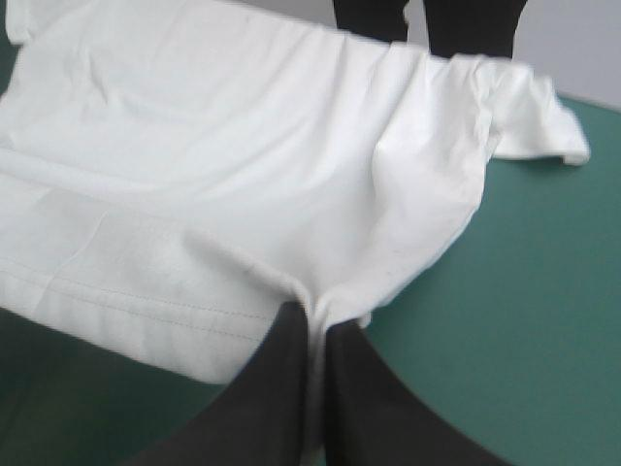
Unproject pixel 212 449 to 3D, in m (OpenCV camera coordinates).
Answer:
(-0.012, 0.031, 0.062)

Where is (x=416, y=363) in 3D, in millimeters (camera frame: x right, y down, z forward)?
(84, 119, 375)

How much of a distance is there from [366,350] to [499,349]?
321mm

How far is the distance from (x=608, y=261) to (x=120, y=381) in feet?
1.327

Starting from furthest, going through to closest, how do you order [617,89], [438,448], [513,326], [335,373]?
[617,89]
[513,326]
[335,373]
[438,448]

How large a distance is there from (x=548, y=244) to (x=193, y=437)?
0.399m

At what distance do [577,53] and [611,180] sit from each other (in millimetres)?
1014

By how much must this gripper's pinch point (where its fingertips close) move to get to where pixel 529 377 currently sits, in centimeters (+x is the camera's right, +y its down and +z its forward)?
(16.4, 9.3, 24.1)

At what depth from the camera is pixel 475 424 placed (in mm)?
355

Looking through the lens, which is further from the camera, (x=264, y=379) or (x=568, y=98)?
(x=568, y=98)

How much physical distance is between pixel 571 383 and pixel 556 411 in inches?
0.93

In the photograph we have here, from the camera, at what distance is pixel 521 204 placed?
1.370 ft

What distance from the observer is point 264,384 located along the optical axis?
0.081 meters

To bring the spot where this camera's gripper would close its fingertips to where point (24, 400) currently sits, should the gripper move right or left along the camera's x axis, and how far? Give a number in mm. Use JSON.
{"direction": "left", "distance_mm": 229}

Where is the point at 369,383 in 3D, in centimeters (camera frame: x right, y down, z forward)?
(1.0, 3.0, 8.2)

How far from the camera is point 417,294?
39.5 centimetres

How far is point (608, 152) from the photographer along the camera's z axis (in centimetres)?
43.0

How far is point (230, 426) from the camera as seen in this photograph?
6.8 centimetres

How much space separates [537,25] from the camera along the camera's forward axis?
4.253 ft

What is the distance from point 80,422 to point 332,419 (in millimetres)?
365

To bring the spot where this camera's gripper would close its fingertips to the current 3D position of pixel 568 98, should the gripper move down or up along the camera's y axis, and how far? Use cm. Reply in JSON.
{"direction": "up", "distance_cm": 13.7}

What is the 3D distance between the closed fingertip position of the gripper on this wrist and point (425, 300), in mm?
289

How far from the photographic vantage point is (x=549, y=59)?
125.4 cm

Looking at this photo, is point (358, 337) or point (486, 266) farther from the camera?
point (486, 266)

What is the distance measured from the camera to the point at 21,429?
14.92 inches

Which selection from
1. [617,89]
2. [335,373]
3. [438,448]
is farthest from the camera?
[617,89]

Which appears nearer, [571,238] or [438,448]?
[438,448]
